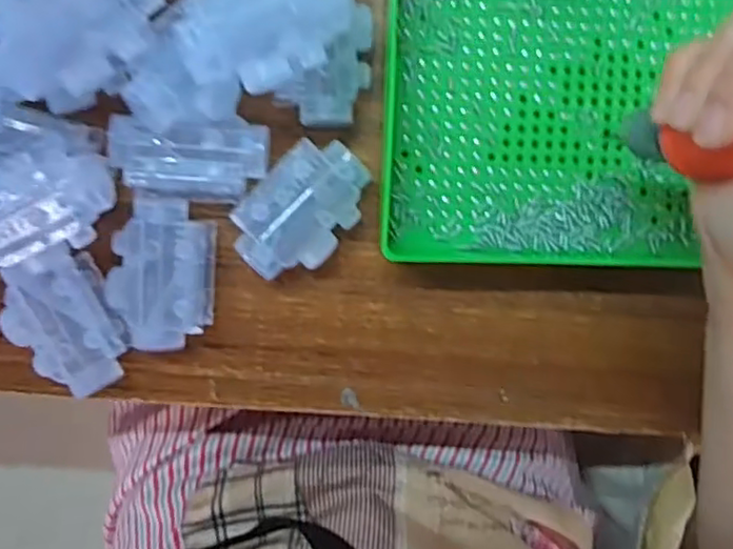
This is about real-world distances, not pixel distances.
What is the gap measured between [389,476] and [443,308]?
149 mm

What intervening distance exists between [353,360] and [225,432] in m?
0.156

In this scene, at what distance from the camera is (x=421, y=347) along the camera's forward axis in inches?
13.78

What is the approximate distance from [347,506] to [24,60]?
0.312 metres

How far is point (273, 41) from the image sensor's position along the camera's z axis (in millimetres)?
280

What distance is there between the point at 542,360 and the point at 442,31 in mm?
174

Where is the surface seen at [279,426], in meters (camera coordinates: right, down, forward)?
(-0.060, 0.105, 0.468)

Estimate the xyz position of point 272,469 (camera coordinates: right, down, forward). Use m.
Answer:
(-0.061, 0.126, 0.436)

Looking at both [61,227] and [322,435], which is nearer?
[61,227]

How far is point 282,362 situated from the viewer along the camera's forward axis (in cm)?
34.4

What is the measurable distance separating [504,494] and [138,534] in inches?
9.72

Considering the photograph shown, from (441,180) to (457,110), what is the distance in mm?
34

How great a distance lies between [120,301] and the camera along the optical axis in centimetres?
31.2

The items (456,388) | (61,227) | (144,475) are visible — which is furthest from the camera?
(144,475)

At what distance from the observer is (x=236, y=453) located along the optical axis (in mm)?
460

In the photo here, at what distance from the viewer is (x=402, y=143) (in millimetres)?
326

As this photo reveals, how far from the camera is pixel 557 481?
0.502 meters

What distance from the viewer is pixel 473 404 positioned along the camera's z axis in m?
0.354

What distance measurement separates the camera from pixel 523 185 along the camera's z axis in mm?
331

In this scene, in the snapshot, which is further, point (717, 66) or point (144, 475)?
point (144, 475)

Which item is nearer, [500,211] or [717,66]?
[717,66]

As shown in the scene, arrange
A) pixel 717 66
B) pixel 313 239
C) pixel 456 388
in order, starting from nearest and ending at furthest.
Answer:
pixel 717 66 → pixel 313 239 → pixel 456 388

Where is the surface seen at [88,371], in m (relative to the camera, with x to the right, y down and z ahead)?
(-0.128, 0.045, 0.312)
